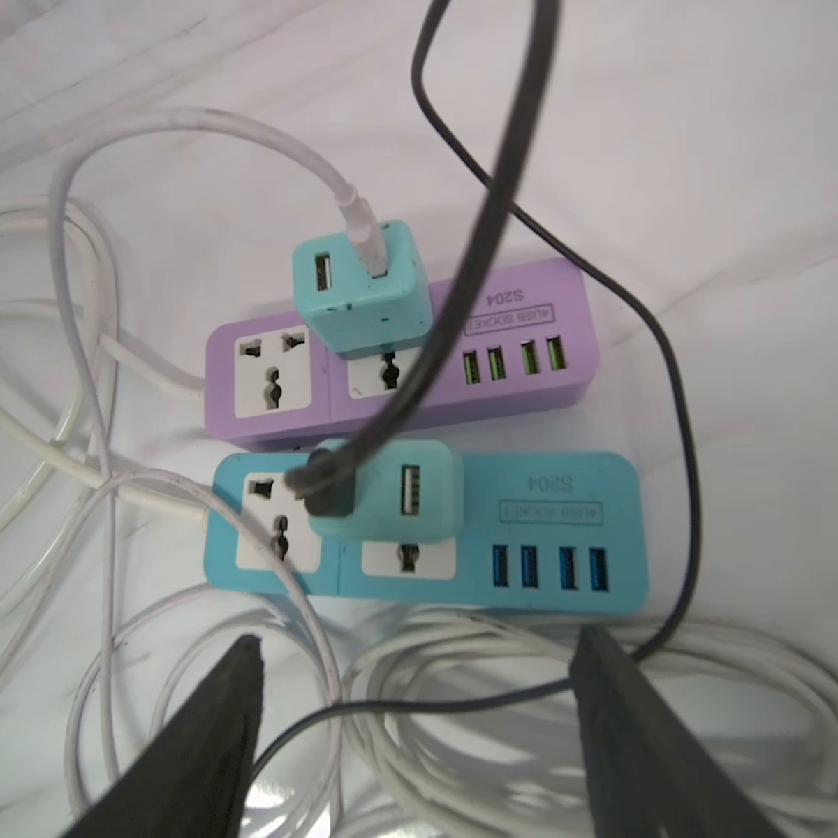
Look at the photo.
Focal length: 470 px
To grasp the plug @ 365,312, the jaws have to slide left.
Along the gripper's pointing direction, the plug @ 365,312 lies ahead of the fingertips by eight centimetres.
